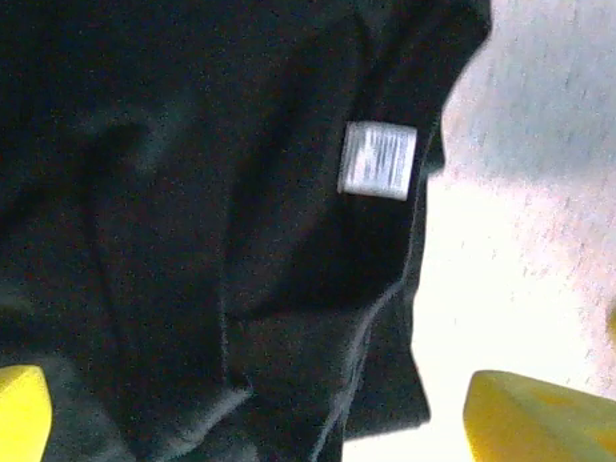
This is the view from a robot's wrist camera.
How far is the white care label displaced sideways from the gripper fingers (cm)?
4.7 centimeters right
How far ahead of the fingertips, in the direction they point, is the white care label (cm)?
about 12.0 centimeters
